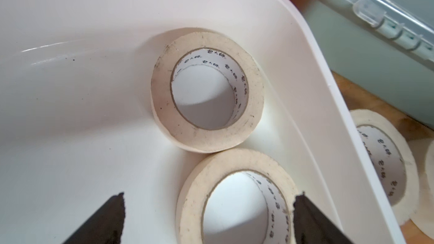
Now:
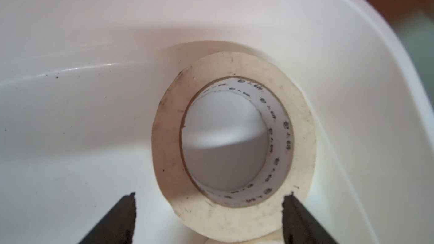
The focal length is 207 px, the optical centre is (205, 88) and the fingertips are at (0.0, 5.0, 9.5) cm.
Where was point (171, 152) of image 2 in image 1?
[165, 97]
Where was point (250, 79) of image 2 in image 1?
[216, 49]
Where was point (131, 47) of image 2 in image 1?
[127, 35]
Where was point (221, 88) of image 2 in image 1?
[197, 61]
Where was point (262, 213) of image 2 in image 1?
[230, 132]
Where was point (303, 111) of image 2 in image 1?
[253, 68]
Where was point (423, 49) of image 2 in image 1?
[321, 20]
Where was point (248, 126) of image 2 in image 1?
[219, 88]
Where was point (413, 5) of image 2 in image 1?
out of view
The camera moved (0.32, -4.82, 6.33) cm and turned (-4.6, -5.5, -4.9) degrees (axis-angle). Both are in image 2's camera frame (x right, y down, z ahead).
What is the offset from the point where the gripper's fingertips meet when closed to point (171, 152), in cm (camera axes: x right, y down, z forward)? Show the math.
Match in image 1: (165, 97)
Lens distortion: small
Without the rotation = (165, 97) rotated by (4.6, 5.5, 4.9) degrees = (185, 78)
Parallax in y = 78 - 152 = -74 px
Pixels from centre = 78 - 88 = -10 px
Depth = (focal length × move down - pixels from centre × move ahead) / parallax = (207 × (-4.82) - (-10) × 6.33) / (-74) = (-997.74 - (-63.3)) / (-74) = -934.44 / (-74) = 12.6 cm
Right of the camera ≈ -2.1 cm
Down from the camera ≈ 3.7 cm
From the fingertips = (right, down, depth) - fingertips = (-2.1, 3.7, 12.6) - (0.0, 5.0, 9.5) = (-2.1, -1.3, 3.1) cm
Between the fingers? no
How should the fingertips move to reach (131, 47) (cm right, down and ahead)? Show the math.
Match in image 1: (127, 35)
Lens distortion: small, but non-square pixels can throw off triangulation
Estimated depth ≈ 16.1 cm
Right of the camera ≈ -5.8 cm
Down from the camera ≈ -3.0 cm
From the fingertips = (right, down, depth) - fingertips = (-5.8, -3.0, 16.1) - (0.0, 5.0, 9.5) = (-5.8, -8.0, 6.6) cm
Between the fingers? no
